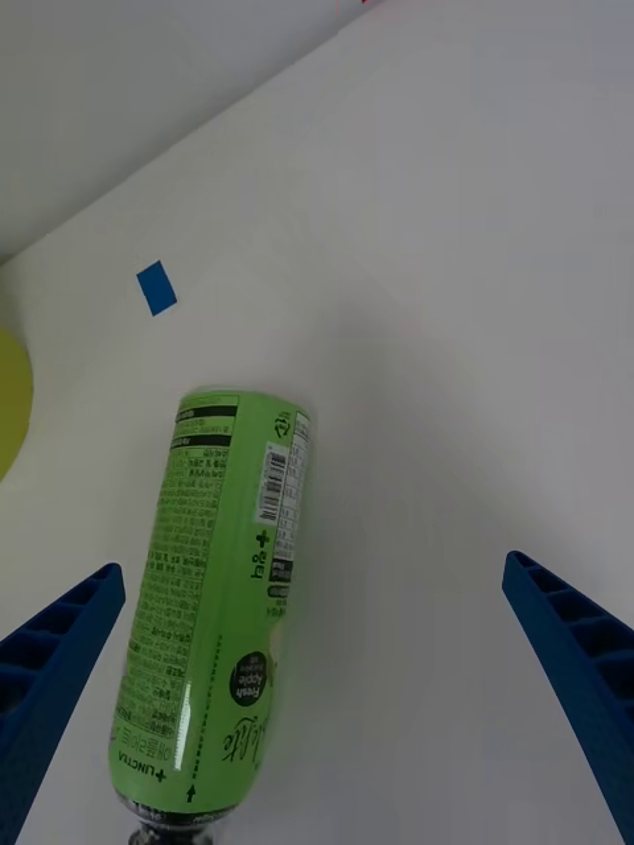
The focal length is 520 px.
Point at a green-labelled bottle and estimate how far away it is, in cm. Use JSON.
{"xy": [218, 601], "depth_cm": 19.9}
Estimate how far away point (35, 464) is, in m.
0.317
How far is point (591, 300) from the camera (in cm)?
25.3
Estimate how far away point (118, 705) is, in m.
0.202
